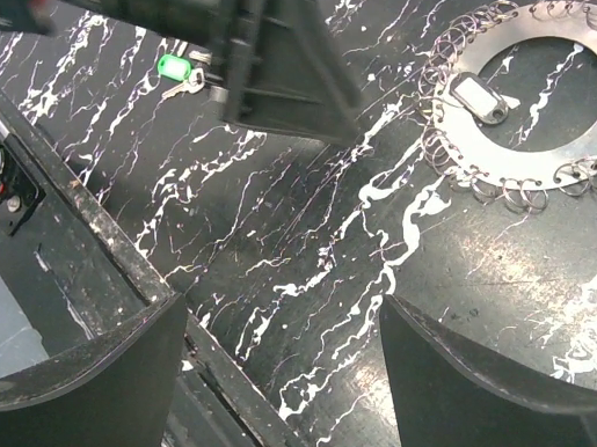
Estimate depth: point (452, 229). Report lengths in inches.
Around 13.1 inches
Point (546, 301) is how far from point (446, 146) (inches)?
Around 5.1 inches
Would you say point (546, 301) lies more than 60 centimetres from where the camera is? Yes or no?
No
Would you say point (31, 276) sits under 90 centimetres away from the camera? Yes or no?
Yes
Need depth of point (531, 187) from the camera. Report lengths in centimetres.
Around 31.7 centimetres
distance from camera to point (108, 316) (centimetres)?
Around 44.3 centimetres
